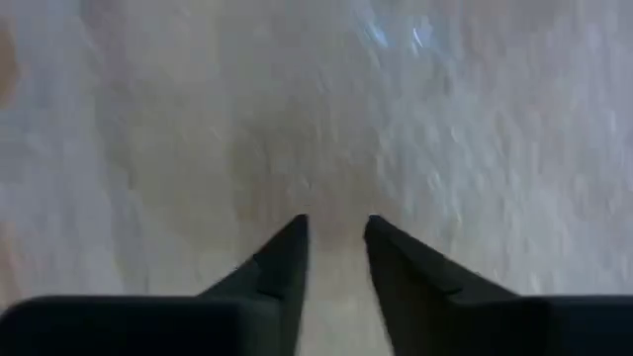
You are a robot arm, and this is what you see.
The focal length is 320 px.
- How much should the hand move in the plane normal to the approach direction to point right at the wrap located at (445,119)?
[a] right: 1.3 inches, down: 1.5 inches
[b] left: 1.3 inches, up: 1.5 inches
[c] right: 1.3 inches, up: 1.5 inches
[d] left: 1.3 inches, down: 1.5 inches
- c
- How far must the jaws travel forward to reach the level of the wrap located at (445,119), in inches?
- 0.4 inches
